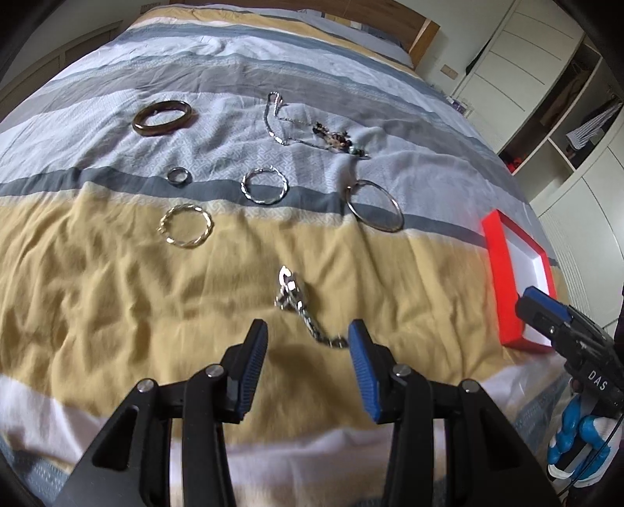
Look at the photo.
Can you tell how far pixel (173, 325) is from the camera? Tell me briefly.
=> Looking through the camera, pixel (173, 325) is about 4.8 inches away.
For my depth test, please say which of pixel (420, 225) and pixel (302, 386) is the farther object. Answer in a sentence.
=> Measured from the camera, the farther of pixel (420, 225) and pixel (302, 386) is pixel (420, 225).
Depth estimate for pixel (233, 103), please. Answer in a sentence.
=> Relative to the camera, pixel (233, 103) sits at a depth of 9.9 inches.
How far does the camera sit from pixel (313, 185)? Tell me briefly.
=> Pixel (313, 185) has a depth from the camera of 8.4 inches.
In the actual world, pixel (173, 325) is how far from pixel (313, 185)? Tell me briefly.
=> The straight-line distance between pixel (173, 325) and pixel (313, 185) is 6.5 inches.
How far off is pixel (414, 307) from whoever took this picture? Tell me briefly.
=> From the lens, pixel (414, 307) is about 7.4 inches away.
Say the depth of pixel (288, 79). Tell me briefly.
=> The scene depth at pixel (288, 79) is 13.4 inches.
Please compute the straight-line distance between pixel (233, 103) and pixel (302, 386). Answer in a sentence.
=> Measured in 3D, the distance from pixel (233, 103) to pixel (302, 386) is 12.6 inches.
